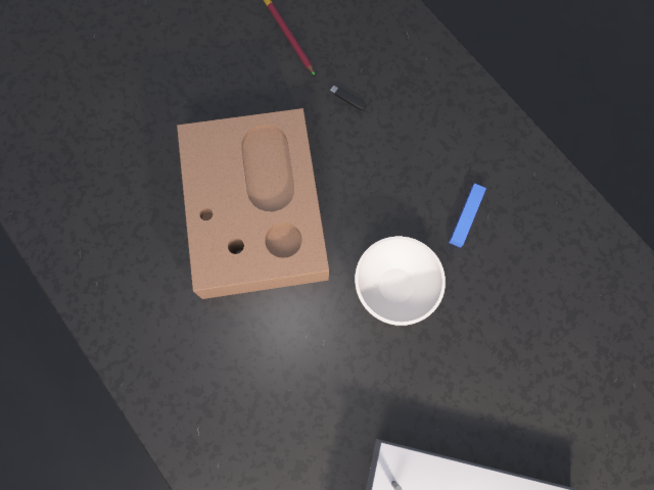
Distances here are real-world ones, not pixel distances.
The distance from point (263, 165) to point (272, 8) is 23 centimetres.
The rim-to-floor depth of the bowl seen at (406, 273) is 3 centimetres.
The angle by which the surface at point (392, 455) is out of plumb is 90°.
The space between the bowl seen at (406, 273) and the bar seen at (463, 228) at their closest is 3 centimetres.
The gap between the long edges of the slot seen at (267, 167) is 5 centimetres.
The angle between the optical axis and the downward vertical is 15°.
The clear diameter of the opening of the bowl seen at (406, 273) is 9 centimetres.
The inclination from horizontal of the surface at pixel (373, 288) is 30°.
